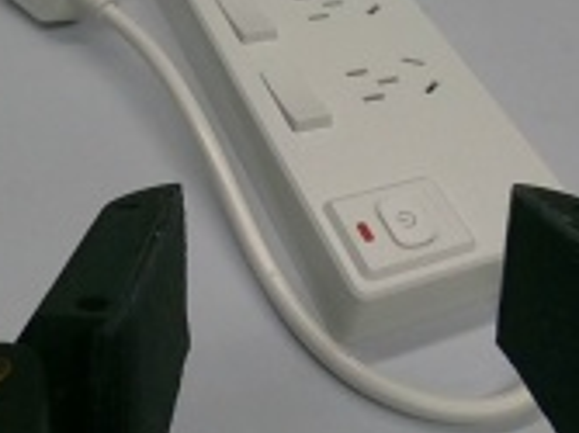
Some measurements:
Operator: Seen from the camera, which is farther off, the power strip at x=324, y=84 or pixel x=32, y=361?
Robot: power strip at x=324, y=84
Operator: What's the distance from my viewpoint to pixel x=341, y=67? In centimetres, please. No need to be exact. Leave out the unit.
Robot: 26
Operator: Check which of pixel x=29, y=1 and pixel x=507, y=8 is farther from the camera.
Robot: pixel x=507, y=8
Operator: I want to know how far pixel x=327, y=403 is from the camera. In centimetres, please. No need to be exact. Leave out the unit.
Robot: 21
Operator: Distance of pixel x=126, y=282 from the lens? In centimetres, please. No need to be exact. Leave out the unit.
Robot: 8
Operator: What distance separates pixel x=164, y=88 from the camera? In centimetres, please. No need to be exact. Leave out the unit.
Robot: 28
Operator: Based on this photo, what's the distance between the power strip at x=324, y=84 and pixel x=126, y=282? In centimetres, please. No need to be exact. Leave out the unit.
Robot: 18
